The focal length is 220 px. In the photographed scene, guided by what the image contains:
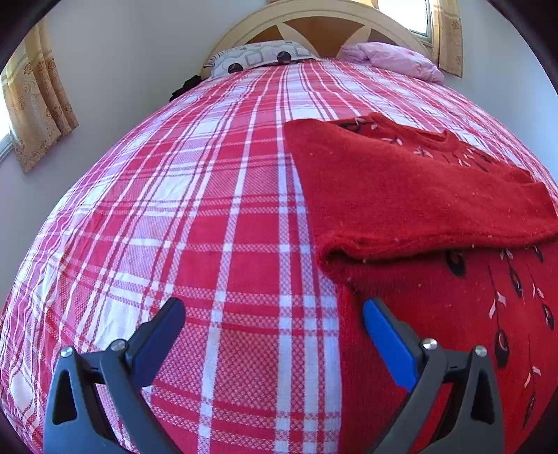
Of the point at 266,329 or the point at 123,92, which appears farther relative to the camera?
the point at 123,92

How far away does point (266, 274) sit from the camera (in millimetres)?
137

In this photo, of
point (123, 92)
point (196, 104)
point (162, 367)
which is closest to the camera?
point (162, 367)

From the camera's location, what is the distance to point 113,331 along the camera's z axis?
11.5 centimetres

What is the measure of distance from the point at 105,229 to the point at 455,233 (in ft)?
1.05

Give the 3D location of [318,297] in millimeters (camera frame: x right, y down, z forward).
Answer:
(27, 35, 121)

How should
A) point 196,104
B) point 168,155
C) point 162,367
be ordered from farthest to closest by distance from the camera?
point 196,104
point 168,155
point 162,367

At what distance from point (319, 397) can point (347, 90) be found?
587 millimetres

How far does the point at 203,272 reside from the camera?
0.14 metres

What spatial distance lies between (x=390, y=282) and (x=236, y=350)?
0.10 m

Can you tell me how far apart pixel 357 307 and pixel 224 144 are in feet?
0.82

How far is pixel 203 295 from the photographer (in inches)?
5.18

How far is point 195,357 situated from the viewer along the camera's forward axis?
0.345ft

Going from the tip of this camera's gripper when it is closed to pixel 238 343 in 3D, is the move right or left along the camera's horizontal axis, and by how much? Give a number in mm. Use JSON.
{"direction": "left", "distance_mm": 19}

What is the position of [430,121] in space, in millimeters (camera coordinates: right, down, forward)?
(304, -225, 282)

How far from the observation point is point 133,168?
269 millimetres

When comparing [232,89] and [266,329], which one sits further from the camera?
[232,89]

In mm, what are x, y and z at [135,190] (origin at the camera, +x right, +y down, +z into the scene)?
(-178, -62, 229)

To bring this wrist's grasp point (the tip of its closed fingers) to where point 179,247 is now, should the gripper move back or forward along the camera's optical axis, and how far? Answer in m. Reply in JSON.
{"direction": "forward", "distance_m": 0.031}

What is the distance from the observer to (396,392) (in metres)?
0.07

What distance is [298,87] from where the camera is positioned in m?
0.46

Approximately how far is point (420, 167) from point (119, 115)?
5.604 feet

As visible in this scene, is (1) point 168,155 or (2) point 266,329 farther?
(1) point 168,155

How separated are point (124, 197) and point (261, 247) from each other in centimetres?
20.4

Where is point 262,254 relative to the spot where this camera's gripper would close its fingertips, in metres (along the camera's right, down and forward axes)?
(-0.007, -0.024, 0.016)

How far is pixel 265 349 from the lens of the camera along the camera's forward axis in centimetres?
10.6

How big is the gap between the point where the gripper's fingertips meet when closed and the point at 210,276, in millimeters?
44
